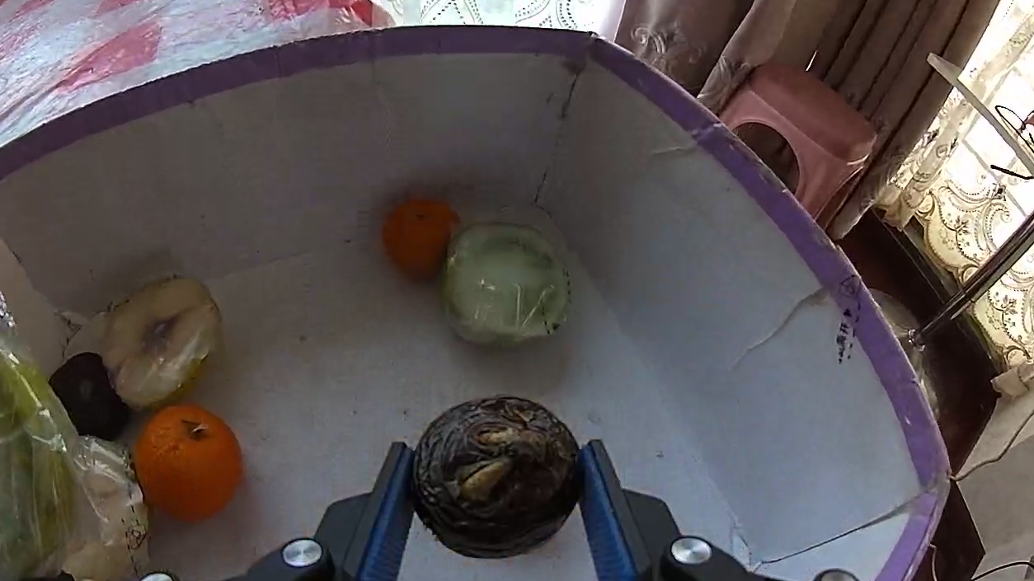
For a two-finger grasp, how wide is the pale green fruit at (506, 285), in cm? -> 5.8 centimeters
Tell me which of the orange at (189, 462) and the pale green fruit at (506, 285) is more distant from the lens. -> the pale green fruit
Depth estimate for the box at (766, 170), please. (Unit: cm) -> 16.8 centimeters
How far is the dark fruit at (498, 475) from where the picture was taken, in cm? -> 10.4 centimeters
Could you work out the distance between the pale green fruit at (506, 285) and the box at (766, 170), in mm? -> 119 millimeters
